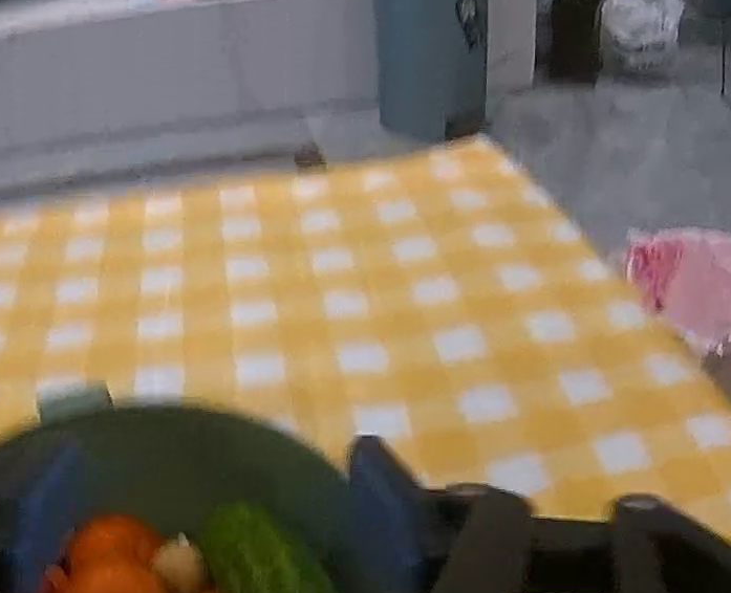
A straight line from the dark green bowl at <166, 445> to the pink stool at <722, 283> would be 78.9 cm long.
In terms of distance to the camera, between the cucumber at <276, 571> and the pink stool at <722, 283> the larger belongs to the pink stool.
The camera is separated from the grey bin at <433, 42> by 158.5 cm.
